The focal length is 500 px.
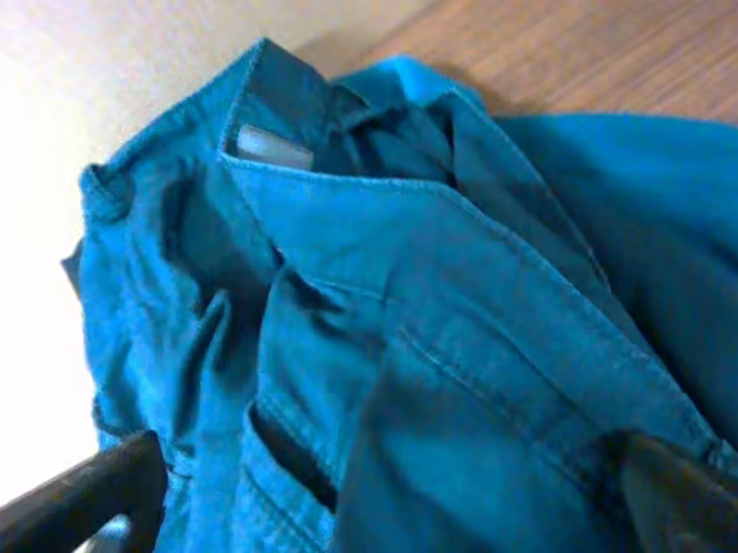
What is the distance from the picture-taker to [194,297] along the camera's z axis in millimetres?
191

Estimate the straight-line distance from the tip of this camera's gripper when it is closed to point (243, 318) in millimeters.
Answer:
106

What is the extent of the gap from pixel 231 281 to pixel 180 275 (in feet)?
0.062

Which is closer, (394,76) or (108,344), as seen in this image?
(108,344)

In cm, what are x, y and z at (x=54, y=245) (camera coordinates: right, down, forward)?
(-18.6, -1.9, 31.0)

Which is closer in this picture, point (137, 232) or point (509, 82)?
point (137, 232)

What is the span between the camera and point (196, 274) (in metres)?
0.203

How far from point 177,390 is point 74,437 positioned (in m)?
0.128

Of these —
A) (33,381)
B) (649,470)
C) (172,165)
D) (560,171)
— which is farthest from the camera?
(33,381)

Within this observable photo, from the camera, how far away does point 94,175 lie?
0.838ft

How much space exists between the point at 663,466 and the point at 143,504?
0.290 feet

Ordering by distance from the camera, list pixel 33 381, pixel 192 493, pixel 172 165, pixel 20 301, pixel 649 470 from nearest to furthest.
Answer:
1. pixel 649 470
2. pixel 192 493
3. pixel 172 165
4. pixel 33 381
5. pixel 20 301

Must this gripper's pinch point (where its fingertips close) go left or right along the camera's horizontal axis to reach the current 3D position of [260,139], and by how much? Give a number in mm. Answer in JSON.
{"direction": "left", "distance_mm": 51}

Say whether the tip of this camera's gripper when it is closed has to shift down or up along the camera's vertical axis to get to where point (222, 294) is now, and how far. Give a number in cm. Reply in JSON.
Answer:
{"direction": "up", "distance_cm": 2.8}

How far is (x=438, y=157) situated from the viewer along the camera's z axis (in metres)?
0.208

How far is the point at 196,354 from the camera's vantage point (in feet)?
0.589

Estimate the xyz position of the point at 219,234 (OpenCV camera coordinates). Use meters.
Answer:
(-0.064, -0.018, 0.220)

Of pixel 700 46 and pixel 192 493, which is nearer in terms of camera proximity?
pixel 192 493

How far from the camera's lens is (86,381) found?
0.910 feet

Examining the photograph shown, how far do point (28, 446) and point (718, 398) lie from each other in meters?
0.316

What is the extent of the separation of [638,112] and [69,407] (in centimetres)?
31.5

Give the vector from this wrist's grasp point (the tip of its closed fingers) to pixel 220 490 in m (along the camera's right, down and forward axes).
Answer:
(-0.052, 0.031, 0.062)

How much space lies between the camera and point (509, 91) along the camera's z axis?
240 millimetres

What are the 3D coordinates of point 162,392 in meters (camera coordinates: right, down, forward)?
(-0.072, 0.041, 0.180)

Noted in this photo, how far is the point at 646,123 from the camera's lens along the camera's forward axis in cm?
18.9

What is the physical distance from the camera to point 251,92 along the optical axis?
0.217 meters

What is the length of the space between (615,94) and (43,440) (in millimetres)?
330
